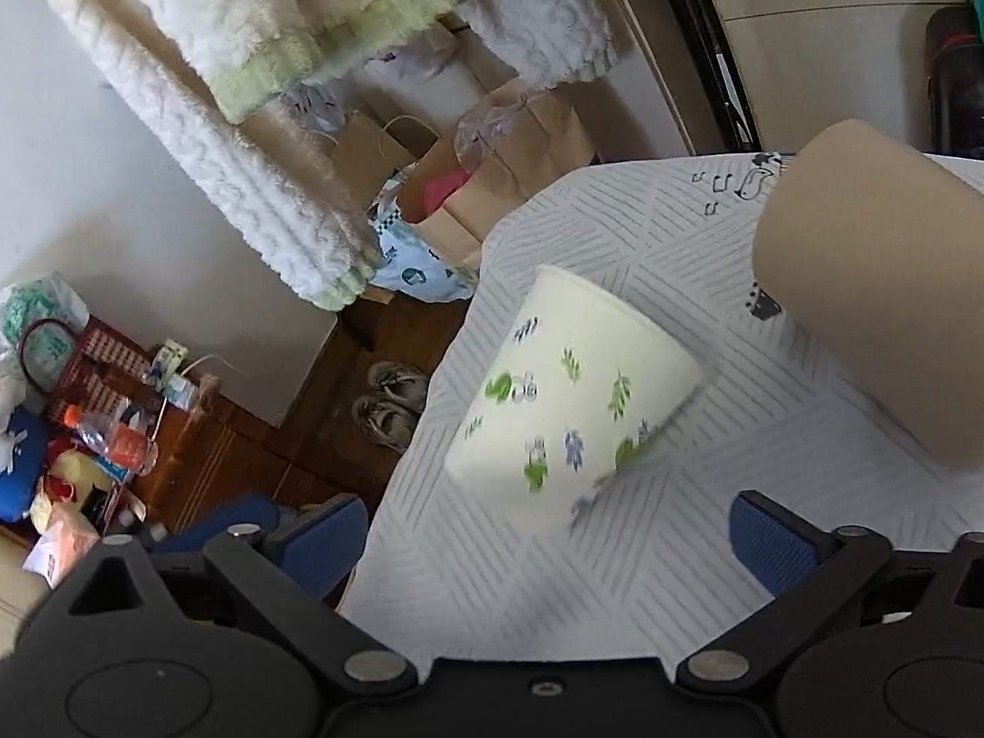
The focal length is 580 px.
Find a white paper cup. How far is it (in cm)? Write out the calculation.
Location: (583, 381)
Edge pixels: (502, 512), (631, 307)
Size in the image = sqrt((631 - 502)**2 + (512 - 307)**2) = 242 px
Actual size ~ 7.9 cm
Depth = focal length * actual size / size in the image = 580 * 7.9 / 242 = 18.9 cm
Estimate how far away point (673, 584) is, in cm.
19.0
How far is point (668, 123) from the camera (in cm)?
99.2
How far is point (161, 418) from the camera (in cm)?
80.2
